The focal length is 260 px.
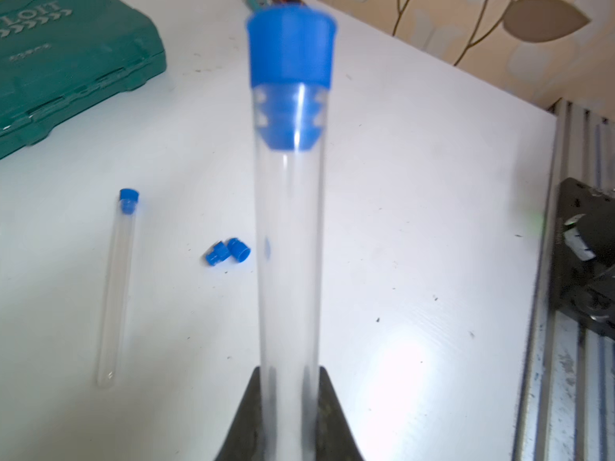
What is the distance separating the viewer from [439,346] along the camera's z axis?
245 mm

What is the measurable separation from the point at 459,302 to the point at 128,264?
31.5 centimetres

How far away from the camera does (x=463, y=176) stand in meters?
0.357

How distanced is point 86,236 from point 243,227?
142 mm

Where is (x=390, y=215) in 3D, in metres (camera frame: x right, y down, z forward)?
(0.093, -0.016, 0.305)

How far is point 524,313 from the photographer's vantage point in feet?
0.913

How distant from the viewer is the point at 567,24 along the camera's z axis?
44.3 cm

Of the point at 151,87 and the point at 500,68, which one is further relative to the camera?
the point at 500,68

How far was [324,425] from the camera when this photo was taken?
0.067 meters

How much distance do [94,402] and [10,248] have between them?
0.151 m

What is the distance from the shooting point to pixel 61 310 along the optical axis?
0.198 m

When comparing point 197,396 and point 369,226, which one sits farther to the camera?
point 369,226

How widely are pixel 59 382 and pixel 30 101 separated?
0.248 meters

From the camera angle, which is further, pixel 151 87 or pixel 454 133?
pixel 454 133

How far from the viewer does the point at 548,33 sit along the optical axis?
0.458 m

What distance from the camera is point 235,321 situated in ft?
0.723

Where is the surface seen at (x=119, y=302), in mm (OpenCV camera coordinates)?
(-157, 56, 209)

